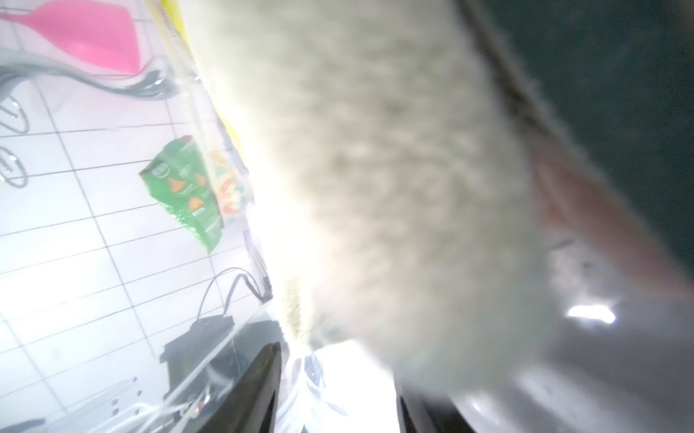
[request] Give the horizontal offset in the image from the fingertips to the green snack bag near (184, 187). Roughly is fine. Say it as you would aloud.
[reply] Two hundred three millimetres to the left.
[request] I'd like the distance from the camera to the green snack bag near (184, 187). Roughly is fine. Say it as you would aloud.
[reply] Three hundred fifteen millimetres.
